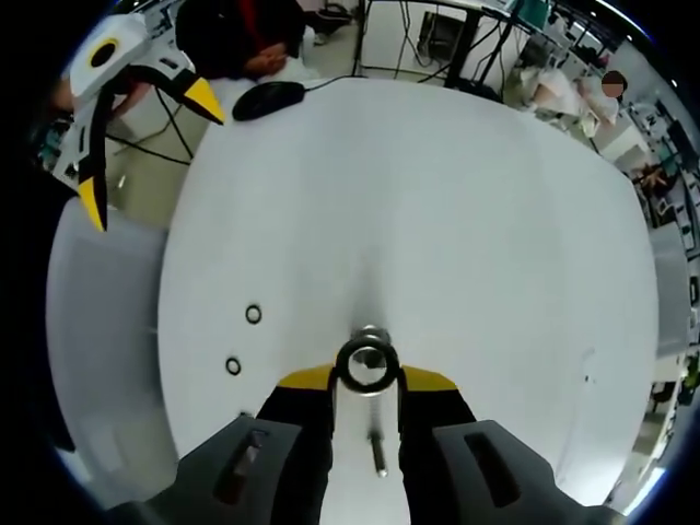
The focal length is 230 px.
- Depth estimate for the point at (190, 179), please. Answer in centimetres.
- roughly 23.4 cm
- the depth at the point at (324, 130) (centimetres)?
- roughly 25.0 cm
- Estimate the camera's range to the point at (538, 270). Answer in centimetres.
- roughly 21.9 cm
